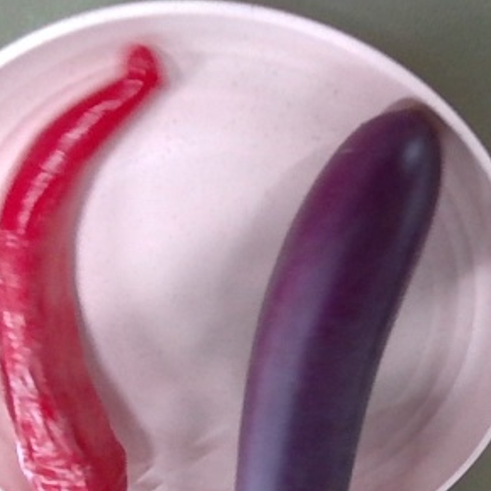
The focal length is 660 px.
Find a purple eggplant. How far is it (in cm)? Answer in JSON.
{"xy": [359, 229], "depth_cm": 16.8}
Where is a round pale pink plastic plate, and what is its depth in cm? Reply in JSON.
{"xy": [198, 187], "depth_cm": 19.9}
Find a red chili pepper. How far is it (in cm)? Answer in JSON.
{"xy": [70, 449], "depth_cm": 21.3}
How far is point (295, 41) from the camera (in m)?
0.17
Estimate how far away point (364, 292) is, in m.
0.17
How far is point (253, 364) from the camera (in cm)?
18.9
